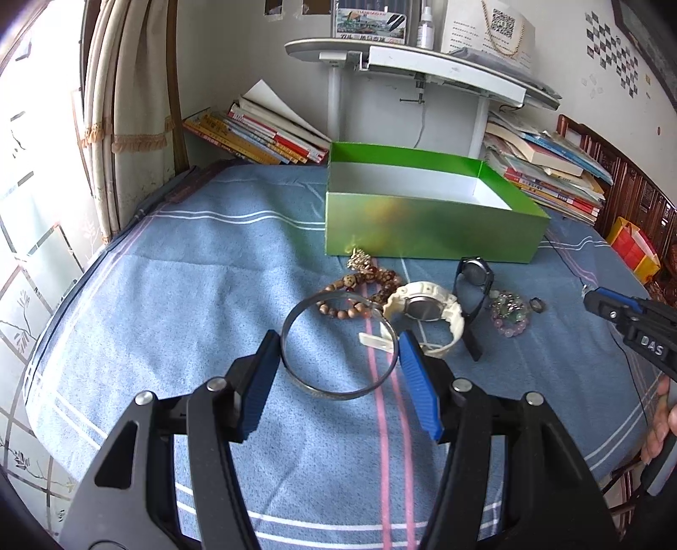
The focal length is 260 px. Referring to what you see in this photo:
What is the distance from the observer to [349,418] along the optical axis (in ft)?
0.489

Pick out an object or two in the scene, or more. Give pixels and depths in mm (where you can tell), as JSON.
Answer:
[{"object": "bangle", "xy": [340, 345]}, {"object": "green box", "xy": [423, 224], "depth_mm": 247}, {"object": "white watch", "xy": [423, 311], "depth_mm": 203}, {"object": "black watch", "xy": [473, 291], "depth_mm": 243}, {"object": "blue cloth", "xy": [177, 296], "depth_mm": 220}, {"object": "pink bead bracelet", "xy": [510, 315]}]

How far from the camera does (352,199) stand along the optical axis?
0.758 ft

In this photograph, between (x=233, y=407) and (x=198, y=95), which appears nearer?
(x=233, y=407)

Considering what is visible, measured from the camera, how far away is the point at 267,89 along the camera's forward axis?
14.07 inches

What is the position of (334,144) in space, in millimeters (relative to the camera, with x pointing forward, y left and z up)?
(378, 6, 194)

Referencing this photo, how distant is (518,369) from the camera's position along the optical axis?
172 millimetres

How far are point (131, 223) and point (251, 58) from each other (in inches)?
18.15

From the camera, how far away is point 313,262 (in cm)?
26.2

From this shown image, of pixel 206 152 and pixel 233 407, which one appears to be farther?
pixel 206 152

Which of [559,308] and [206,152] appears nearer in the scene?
[559,308]

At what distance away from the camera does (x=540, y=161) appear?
34.6cm

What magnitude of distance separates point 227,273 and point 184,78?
0.441 m

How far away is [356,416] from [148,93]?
475 millimetres

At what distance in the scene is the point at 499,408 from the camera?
0.061 m

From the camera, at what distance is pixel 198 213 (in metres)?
0.339

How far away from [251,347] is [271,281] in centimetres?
7.1

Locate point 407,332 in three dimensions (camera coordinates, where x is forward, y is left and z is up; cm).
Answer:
(11.5, -3.2, -3.0)
